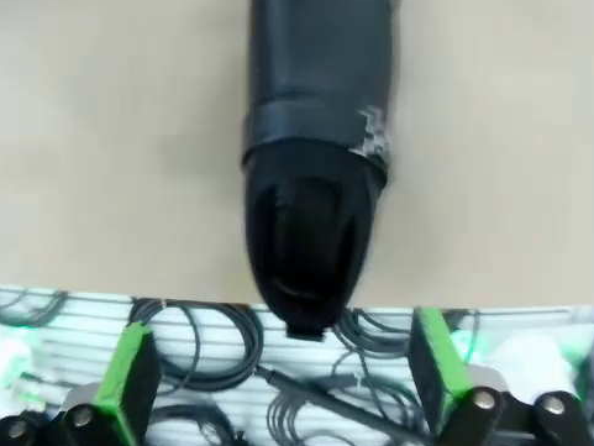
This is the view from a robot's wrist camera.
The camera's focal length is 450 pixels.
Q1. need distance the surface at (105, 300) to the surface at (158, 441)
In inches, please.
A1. Looks like 12 in.

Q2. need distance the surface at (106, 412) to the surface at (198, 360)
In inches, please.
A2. Looks like 20 in.

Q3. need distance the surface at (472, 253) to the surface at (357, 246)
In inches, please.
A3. Looks like 6 in.

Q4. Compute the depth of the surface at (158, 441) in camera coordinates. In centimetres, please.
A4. Estimated at 68 cm.

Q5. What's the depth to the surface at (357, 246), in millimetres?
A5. It's about 234 mm away.

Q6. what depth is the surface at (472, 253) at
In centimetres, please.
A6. Around 34 cm.

